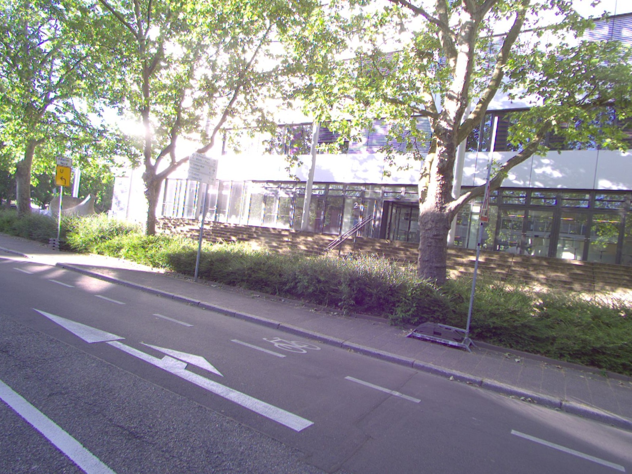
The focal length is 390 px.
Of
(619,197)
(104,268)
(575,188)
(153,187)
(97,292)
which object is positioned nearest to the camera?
(97,292)

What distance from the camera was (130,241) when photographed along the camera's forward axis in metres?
13.9

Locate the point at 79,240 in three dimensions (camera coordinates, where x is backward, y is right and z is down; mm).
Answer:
(-14539, -8877, 132)

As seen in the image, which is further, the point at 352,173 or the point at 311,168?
the point at 352,173

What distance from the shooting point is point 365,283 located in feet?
28.8

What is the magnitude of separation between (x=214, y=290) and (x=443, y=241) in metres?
5.97

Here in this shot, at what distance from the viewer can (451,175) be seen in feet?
28.5

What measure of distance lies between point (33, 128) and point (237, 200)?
21.4 metres

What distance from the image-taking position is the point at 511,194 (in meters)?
23.4

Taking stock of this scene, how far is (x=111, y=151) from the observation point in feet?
47.5

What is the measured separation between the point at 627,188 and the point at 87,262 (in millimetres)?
21260

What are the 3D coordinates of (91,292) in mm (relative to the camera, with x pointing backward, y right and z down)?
(-8306, -4834, 1155)

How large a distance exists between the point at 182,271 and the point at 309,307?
15.8ft

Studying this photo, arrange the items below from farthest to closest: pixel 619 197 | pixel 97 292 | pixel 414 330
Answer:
pixel 619 197 > pixel 97 292 > pixel 414 330

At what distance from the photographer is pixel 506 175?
8.76m

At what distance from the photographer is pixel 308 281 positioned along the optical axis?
9.33m

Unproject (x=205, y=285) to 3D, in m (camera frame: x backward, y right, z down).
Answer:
(-10.86, -3.11, 1.32)

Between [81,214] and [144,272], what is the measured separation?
27.1 feet

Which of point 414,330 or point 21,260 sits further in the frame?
point 21,260

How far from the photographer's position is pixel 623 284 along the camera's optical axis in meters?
12.3

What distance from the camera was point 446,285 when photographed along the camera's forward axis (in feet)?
28.2

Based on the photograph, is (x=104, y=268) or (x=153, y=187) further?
(x=153, y=187)

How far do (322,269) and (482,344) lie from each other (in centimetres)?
408
